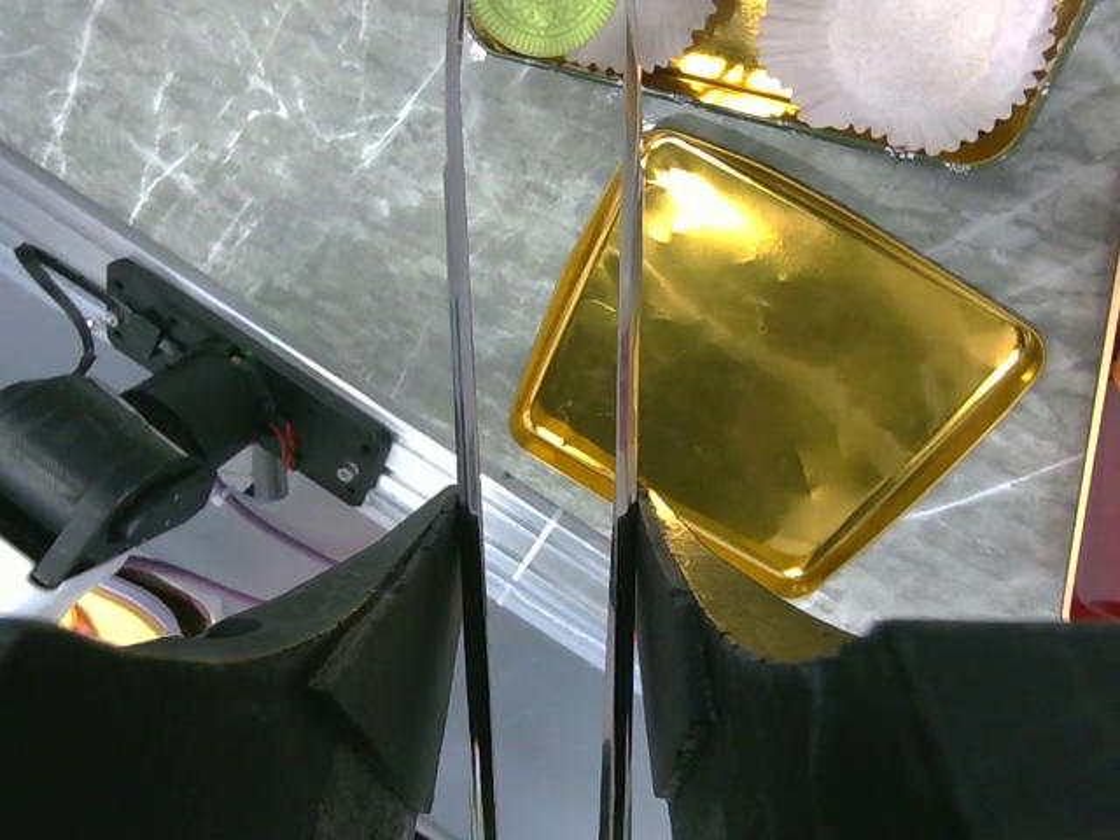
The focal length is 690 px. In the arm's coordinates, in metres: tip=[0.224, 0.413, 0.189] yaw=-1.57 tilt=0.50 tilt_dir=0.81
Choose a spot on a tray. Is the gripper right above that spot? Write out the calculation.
Tray: pixel (823, 371)
Where the gripper would land: (714, 264)
Error right in the picture ≈ 0.050 m
Error up in the picture ≈ -0.042 m
Picture right, in the arm's axes = (cos(yaw), sin(yaw)) = (cos(-1.57), sin(-1.57)) = (0.001, -1.000)
Picture up, in the arm's axes = (-sin(yaw), cos(yaw)) = (1.000, 0.001)
Move = error right × picture right + error up × picture up = 0.050 × (0.001, -1.000) + (-0.042) × (1.000, 0.001) = (-0.042, -0.050) m
Target = tip + move = (0.224, 0.413) + (-0.042, -0.050) = (0.182, 0.363) m
Distance to move = √((-0.042)² + (-0.050)²) = 0.065 m
Lined up (within 0.02 m)? 0.065 ≥ 0.02, so no
